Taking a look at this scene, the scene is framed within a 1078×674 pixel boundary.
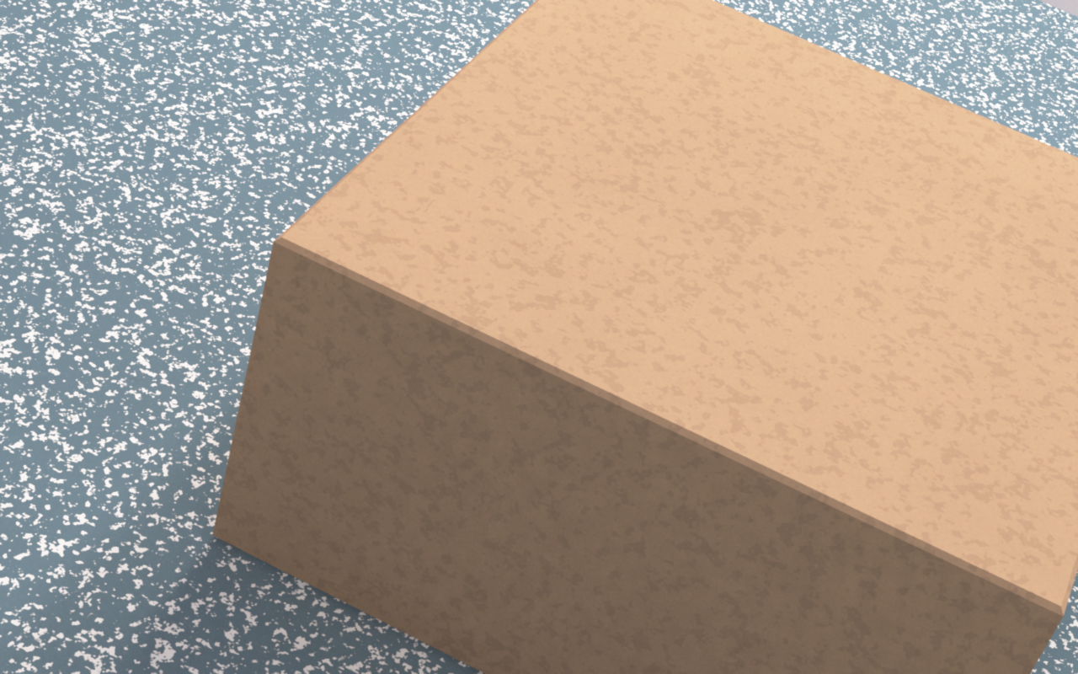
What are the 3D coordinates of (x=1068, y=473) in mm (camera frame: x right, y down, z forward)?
(78, 20, 298)

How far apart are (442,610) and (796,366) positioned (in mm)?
68

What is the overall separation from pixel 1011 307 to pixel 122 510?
0.488ft

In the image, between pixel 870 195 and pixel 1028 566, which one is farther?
pixel 870 195

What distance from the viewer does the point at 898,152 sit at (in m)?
0.36

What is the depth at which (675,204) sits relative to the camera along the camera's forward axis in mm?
329

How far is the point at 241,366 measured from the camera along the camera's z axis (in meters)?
0.37

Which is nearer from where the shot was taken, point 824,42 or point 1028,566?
point 1028,566

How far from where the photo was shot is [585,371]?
28.9 centimetres

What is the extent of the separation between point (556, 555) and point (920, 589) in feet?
0.18

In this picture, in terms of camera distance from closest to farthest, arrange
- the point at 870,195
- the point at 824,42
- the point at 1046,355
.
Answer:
1. the point at 1046,355
2. the point at 870,195
3. the point at 824,42

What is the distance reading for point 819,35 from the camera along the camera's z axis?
52.8 cm

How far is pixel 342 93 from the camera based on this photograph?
1.472 ft

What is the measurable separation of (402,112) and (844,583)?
0.20 metres

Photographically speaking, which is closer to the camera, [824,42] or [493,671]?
[493,671]

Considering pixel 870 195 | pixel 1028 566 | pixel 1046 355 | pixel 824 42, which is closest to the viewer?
pixel 1028 566

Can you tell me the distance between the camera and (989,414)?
1.001 ft

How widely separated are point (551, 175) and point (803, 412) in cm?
6.1

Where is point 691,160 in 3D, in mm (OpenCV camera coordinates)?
(26, -30, 341)

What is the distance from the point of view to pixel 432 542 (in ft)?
1.03

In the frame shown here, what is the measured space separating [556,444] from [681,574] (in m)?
0.03

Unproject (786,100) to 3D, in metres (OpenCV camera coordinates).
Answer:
(0.045, -0.043, 0.366)

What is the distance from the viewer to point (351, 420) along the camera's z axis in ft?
1.01
